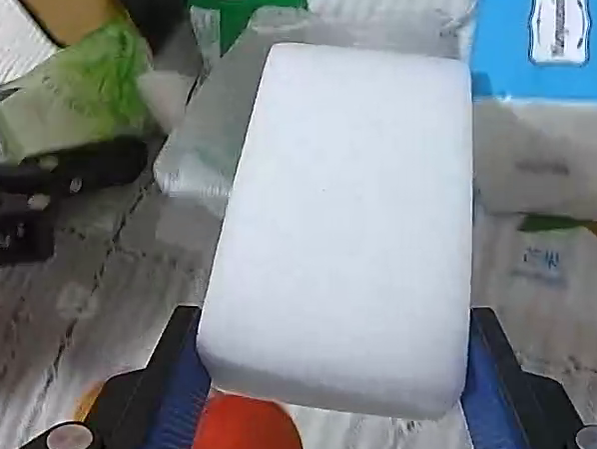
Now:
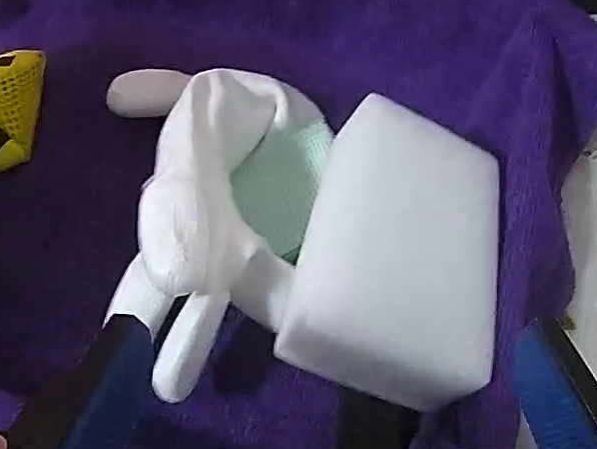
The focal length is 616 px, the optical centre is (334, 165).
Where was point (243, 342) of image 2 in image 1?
out of view
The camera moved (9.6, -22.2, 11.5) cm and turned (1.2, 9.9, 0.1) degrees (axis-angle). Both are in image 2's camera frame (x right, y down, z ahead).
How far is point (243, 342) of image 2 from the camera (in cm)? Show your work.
Same point in image 1: out of view, so can't triangulate
Depth by eye ≈ 19.4 cm
